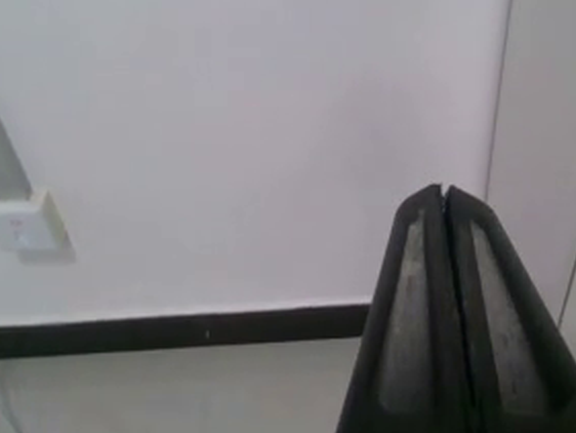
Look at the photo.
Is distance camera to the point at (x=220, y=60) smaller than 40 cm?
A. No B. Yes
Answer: A
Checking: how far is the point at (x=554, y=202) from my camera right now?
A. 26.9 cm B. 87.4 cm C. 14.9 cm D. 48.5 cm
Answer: D
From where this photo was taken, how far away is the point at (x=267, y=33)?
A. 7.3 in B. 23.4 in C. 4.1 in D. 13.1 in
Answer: B
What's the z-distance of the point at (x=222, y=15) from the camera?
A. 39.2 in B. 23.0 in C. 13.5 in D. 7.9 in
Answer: B
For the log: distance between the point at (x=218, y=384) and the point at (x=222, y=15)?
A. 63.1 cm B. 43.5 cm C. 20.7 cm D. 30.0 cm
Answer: B
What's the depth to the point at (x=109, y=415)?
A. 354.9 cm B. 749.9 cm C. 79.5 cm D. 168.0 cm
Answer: C
